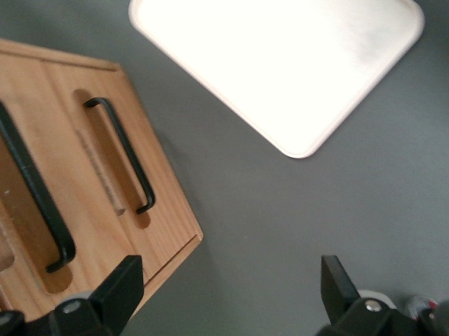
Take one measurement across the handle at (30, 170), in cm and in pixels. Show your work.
True size ≈ 13.9 cm
Endpoints: (12, 119), (63, 265)
Apparent size = √((63 - 12)² + (265 - 119)²) = 155 px
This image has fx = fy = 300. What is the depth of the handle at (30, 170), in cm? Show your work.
Depth = focal length × true size / apparent size = 300 × 13.9 / 155 = 26.9 cm
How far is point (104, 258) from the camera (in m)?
0.340
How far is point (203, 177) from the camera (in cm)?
53.3
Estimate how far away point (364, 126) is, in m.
0.451
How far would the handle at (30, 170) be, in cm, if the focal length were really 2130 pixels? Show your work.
Depth = focal length × true size / apparent size = 2130 × 13.9 / 155 = 191.0 cm
